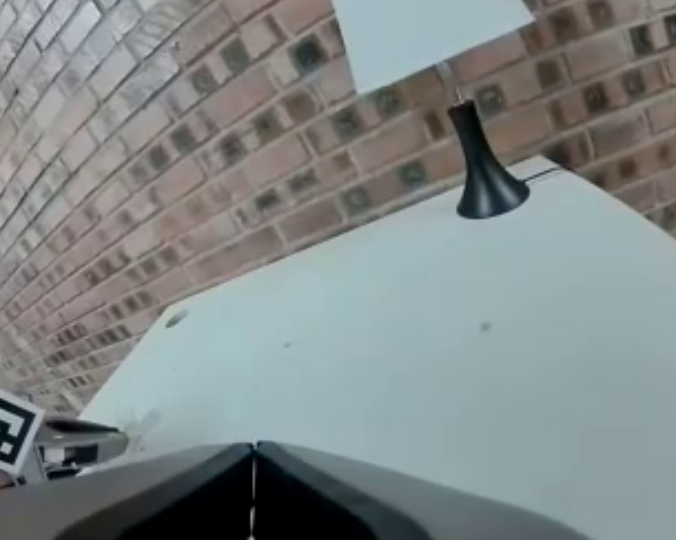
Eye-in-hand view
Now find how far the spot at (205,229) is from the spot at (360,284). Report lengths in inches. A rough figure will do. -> 14 inches.
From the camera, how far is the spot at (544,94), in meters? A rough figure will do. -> 0.46 meters.
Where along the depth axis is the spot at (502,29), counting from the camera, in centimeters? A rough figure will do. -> 27 centimeters.
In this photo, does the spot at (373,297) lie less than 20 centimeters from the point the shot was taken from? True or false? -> False.
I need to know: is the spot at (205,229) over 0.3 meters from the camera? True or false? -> True.
